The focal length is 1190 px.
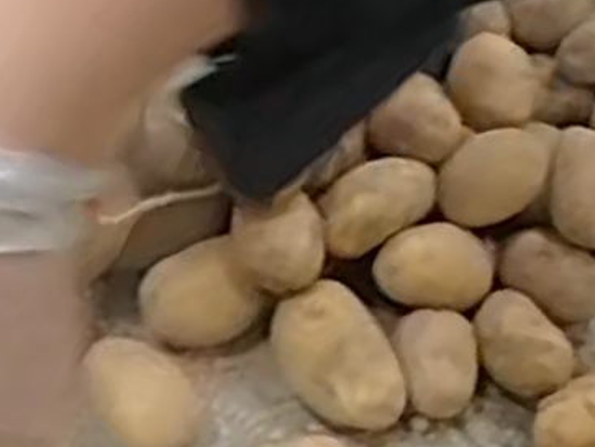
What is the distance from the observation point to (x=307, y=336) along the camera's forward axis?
2.624 ft

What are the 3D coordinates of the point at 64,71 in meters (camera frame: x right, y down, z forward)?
(-0.045, -0.029, 0.231)

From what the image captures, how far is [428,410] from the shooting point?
81.8 centimetres

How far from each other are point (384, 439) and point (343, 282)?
0.371ft

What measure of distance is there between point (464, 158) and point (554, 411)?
19.4cm

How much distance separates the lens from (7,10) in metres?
0.229

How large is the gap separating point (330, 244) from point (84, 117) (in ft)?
1.965

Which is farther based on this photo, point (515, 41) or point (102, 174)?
point (515, 41)

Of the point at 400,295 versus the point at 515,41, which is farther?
the point at 515,41

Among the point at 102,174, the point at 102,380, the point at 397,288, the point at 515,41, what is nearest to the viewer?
the point at 102,174

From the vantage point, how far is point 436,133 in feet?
2.804

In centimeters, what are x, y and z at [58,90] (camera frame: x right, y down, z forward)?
(-4.6, -2.6, 23.1)

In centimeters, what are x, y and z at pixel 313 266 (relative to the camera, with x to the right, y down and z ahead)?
(1.1, 3.0, 83.3)

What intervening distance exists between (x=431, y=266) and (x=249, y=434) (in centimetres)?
17.3

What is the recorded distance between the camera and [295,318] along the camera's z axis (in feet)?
2.649

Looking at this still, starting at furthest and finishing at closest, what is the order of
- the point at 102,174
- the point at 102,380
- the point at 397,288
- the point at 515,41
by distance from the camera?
the point at 515,41
the point at 397,288
the point at 102,380
the point at 102,174

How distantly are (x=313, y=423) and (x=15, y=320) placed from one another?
58.9cm

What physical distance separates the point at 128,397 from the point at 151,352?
0.045 meters

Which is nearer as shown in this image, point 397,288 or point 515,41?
point 397,288

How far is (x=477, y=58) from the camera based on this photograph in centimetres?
94.5

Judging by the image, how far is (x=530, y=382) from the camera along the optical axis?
81.9cm

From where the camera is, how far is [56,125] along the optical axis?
23.3cm

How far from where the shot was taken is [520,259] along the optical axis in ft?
2.830
